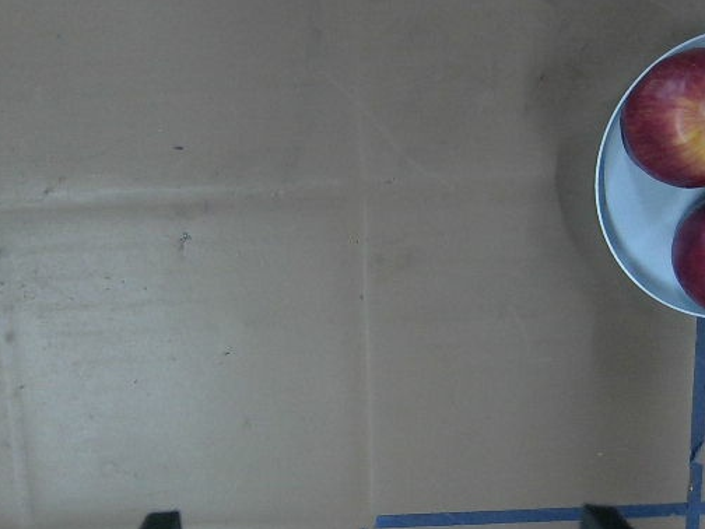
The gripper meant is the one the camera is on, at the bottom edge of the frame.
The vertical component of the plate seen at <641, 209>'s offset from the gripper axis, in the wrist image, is 8.0 centimetres up.
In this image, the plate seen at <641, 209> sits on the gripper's right.
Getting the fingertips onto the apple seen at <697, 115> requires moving 18.9 centimetres to the right, 13.1 centimetres up and 21.0 centimetres forward.
